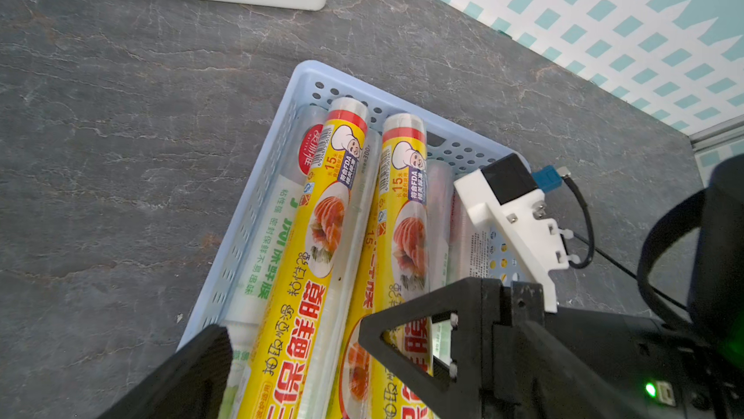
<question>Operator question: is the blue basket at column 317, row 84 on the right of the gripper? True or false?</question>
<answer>False</answer>
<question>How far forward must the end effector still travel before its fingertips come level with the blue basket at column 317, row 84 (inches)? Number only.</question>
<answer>8.6</answer>
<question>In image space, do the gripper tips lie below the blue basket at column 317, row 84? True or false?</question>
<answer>True</answer>
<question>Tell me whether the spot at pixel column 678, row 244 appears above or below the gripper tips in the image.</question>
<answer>Above</answer>
